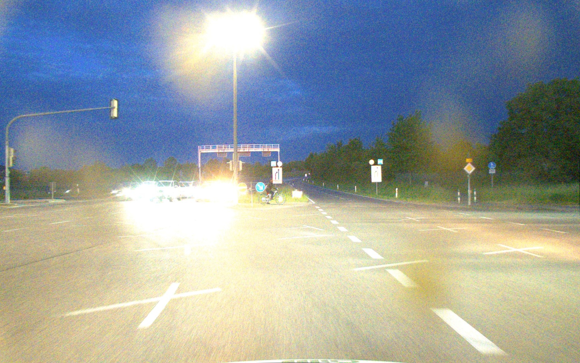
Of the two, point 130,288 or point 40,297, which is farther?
point 130,288

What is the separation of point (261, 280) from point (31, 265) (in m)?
4.46

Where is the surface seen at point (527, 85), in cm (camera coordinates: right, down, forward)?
(2208, -840, 4635)

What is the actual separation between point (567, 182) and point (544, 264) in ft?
115

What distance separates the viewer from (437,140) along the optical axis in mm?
59009

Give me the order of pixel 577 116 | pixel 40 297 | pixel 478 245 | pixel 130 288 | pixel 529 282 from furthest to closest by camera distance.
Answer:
pixel 577 116
pixel 478 245
pixel 529 282
pixel 130 288
pixel 40 297

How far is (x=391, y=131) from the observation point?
61267 mm

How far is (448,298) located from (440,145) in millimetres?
54759

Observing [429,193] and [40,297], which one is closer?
[40,297]

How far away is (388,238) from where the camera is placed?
1417cm

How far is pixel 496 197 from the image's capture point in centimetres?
3849

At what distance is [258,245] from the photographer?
1215 centimetres

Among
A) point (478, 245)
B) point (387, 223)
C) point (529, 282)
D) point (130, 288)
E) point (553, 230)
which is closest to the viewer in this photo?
point (130, 288)

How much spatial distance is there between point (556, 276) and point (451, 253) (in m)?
3.00

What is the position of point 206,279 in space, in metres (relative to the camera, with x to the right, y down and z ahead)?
(-1.41, 1.54, 7.81)

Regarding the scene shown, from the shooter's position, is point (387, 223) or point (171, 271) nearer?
point (171, 271)

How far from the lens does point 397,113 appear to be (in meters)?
61.1

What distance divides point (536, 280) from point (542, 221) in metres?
14.3

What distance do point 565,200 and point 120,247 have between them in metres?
32.8

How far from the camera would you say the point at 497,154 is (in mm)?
48307

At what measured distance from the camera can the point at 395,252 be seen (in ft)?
37.1

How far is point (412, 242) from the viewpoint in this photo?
13250 mm

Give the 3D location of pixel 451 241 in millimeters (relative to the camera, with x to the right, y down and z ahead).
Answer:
(4327, 1652, 13478)
